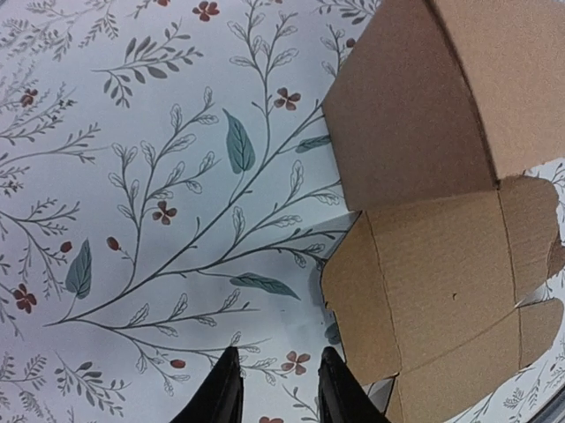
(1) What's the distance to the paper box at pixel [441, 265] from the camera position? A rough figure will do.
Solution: approx. 15cm
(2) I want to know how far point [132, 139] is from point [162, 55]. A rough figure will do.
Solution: approx. 5cm
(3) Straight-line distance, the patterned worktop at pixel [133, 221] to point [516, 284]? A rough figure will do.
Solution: approx. 24cm
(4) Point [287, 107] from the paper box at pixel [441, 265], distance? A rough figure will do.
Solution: approx. 12cm
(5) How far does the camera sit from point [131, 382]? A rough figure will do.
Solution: approx. 13cm
